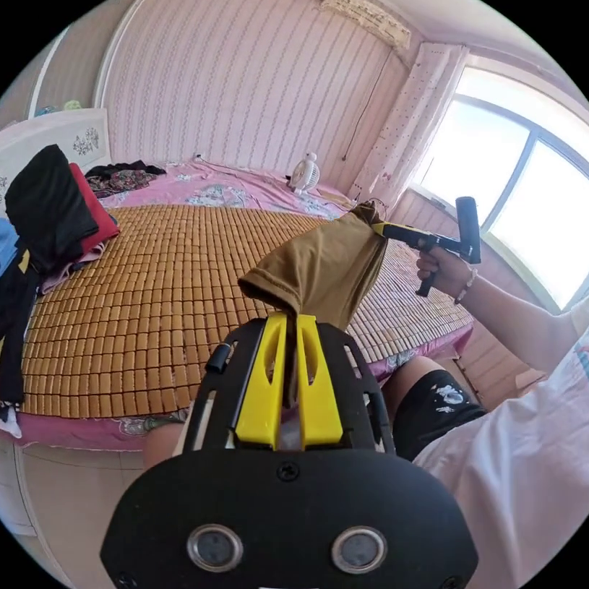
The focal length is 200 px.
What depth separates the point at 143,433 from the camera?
0.29m

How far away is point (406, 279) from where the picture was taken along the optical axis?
1.04m

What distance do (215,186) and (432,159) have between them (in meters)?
2.38

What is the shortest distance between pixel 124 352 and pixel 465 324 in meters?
1.50

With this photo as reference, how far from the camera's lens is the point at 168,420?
30.6cm

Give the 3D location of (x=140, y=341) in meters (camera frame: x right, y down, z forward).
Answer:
(-0.351, 0.100, 0.375)

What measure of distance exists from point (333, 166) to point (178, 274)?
2.50m

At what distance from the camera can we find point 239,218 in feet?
3.15

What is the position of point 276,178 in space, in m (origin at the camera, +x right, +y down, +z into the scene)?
(-0.181, -1.158, 1.841)

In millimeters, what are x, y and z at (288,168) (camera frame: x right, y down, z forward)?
(-73, -1509, 2186)

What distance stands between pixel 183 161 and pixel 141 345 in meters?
2.12

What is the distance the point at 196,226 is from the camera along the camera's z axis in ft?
2.61

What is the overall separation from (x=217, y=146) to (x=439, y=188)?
8.023 ft

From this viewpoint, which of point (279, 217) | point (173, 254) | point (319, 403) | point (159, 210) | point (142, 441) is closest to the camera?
point (319, 403)

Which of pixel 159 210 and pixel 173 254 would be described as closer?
pixel 173 254

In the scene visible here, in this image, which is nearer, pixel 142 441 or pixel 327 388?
pixel 327 388

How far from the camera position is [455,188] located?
1608 mm

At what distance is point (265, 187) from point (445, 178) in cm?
196.7

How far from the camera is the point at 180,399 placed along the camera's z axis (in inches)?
12.87

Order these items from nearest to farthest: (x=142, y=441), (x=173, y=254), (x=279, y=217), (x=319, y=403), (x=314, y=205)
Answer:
(x=319, y=403)
(x=142, y=441)
(x=173, y=254)
(x=279, y=217)
(x=314, y=205)

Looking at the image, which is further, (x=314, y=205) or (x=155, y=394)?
(x=314, y=205)

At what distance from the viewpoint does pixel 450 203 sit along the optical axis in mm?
1693

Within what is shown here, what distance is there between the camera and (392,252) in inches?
50.53
